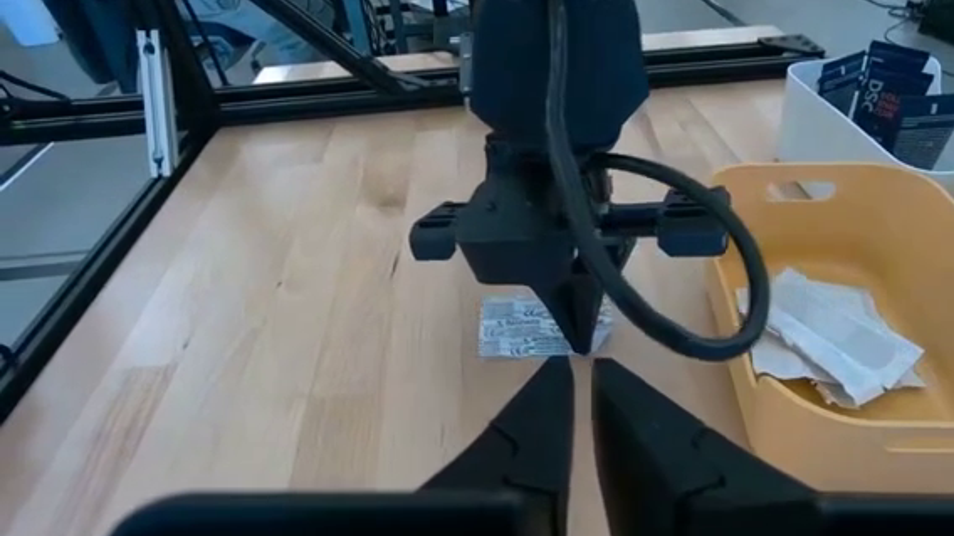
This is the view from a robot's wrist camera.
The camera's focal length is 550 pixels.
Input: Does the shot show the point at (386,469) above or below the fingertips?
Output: below
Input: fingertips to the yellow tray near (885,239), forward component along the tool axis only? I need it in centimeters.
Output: 25.8 centimeters
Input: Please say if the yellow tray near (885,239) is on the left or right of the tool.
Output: right
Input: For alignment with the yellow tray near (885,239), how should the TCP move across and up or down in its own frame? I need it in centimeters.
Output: right: 22.5 centimeters, down: 4.2 centimeters
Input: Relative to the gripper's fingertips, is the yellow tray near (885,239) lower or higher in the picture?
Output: higher
